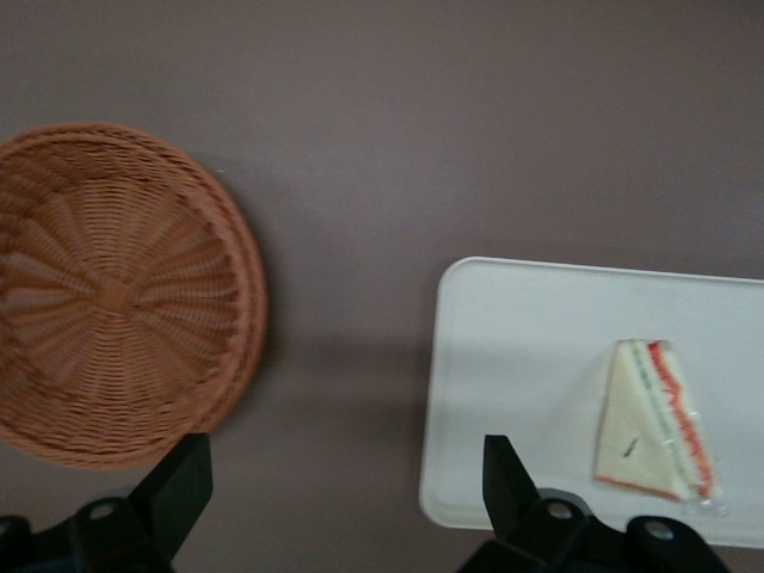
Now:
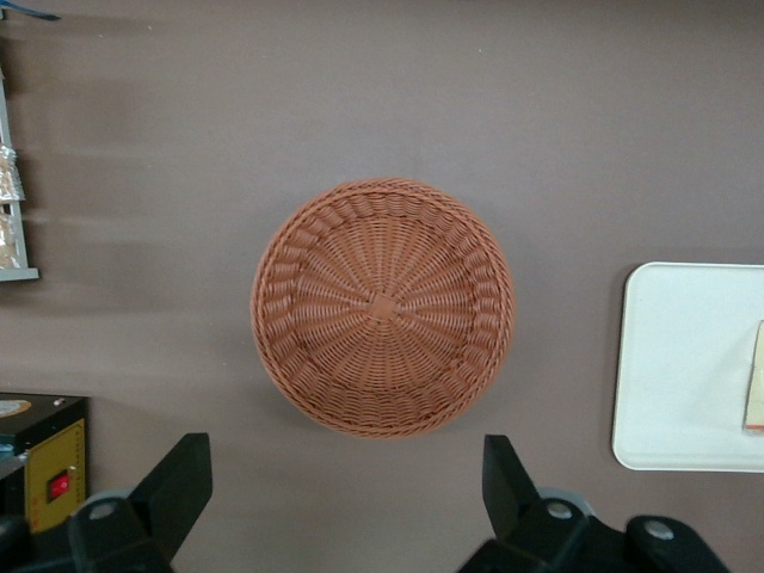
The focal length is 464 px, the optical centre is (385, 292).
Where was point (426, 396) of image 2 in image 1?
[171, 415]
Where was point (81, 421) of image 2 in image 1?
out of view
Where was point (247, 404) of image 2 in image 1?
out of view
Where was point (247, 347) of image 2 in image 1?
out of view
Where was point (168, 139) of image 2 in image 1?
out of view
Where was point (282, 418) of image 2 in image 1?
out of view
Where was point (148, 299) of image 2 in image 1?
out of view
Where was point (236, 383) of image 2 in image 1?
out of view
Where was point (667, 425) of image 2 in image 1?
hidden
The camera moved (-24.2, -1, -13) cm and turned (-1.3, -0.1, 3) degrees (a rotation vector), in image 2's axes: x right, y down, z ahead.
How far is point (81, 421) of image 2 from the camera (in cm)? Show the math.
Same point in image 1: out of view, so can't triangulate
Depth by eye ≈ 56.3 cm
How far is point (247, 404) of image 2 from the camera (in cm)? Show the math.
Same point in image 1: out of view, so can't triangulate
Depth by eye ≈ 58.0 cm
